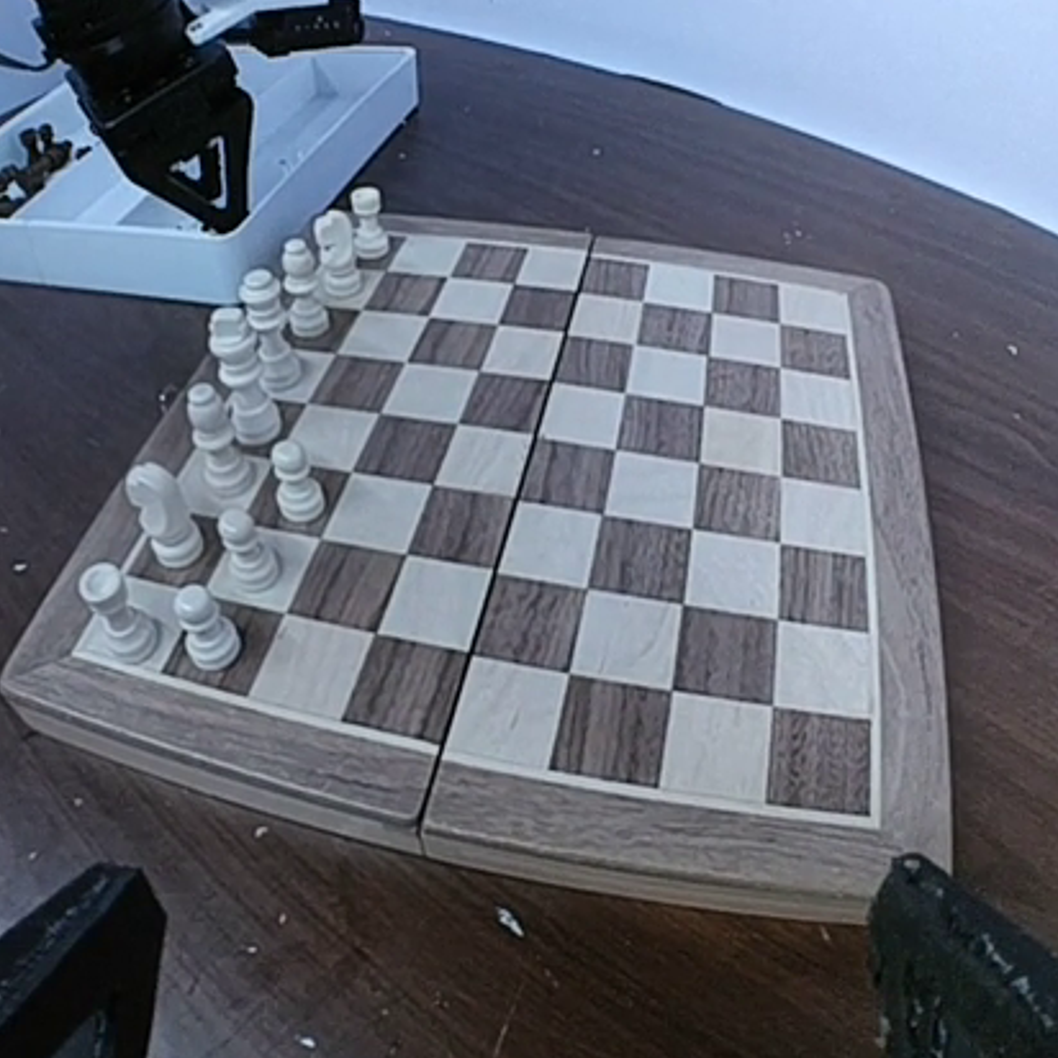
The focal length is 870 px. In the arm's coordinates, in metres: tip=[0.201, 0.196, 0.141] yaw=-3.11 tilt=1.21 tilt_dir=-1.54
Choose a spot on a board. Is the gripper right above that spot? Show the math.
Board: at (599, 630)
Spot straight below the gripper: (519, 1055)
Error right in the picture ≈ 0.027 m
Error up in the picture ≈ 0.117 m
Picture right, in the arm's axes = (cos(yaw), sin(yaw)) = (cos(-3.11), sin(-3.11)) = (-1.000, -0.032)
Picture up, in the arm's axes = (-sin(yaw), cos(yaw)) = (0.032, -1.000)
Move = error right × picture right + error up × picture up = 0.027 × (-1.000, -0.032) + 0.117 × (0.032, -1.000) = (-0.023, -0.118) m
Goal = tip + move = (0.201, 0.196) + (-0.023, -0.118) = (0.178, 0.078) m
Distance to move = √((-0.023)² + (-0.118)²) = 0.120 m
Lined up (within 0.02 m)? 0.120 ≥ 0.02, so no
